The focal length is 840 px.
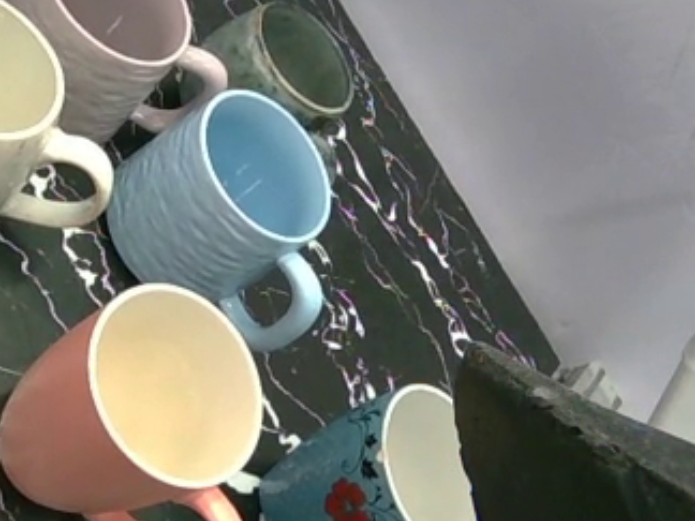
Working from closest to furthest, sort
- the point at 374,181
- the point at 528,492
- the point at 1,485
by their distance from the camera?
the point at 528,492 → the point at 1,485 → the point at 374,181

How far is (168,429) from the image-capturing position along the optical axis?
1.190 feet

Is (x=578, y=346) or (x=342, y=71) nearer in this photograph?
(x=342, y=71)

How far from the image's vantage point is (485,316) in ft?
2.325

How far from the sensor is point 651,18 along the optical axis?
0.669 m

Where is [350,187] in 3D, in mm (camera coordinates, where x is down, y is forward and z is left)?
(-55, 646, -1)

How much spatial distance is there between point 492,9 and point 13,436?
21.25 inches

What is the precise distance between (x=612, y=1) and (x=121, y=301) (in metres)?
0.510

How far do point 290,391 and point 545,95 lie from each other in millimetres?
359

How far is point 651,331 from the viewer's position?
75.2 cm

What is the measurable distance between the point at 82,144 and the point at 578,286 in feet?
1.688

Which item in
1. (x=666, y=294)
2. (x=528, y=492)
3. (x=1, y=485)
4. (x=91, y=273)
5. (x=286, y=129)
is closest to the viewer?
(x=528, y=492)

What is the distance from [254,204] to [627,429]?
385mm

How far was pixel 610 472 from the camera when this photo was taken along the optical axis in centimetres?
9.5

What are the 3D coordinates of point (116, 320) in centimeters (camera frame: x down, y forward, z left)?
(2.4, 32.3, 9.1)

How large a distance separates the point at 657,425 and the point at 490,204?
34.1 cm

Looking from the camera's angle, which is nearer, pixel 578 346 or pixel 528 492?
pixel 528 492

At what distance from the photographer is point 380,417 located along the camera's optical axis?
398 mm

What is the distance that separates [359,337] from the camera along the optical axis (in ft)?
1.898

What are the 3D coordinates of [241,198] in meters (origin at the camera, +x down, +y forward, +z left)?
(-0.036, 0.479, 0.061)

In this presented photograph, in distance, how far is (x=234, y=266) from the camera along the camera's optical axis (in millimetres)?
436

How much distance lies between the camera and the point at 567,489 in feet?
0.347

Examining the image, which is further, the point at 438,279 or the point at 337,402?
the point at 438,279
